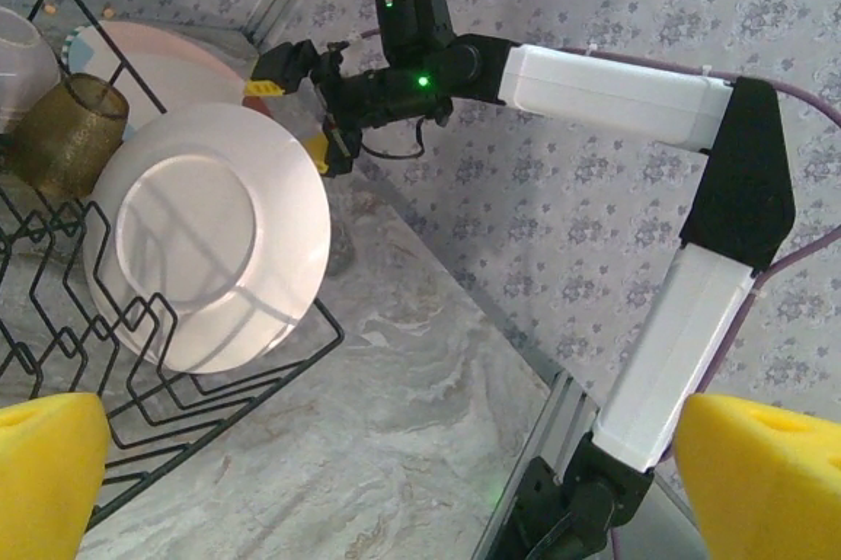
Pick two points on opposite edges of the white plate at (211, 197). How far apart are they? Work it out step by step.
Physical size ≈ 19.4 cm
Edge pixels: (185, 370), (230, 105)
Apparent size = √((230 - 185)² + (370 - 105)²) = 269 px
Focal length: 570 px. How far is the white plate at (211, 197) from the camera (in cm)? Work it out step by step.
Depth = focal length · physical size / apparent size = 570 · 19.4 / 269 = 41.1 cm
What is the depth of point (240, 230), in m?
0.392
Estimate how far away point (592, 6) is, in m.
0.735
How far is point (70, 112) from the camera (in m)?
0.414
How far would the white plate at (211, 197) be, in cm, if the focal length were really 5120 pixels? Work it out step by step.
Depth = focal length · physical size / apparent size = 5120 · 19.4 / 269 = 369.2 cm
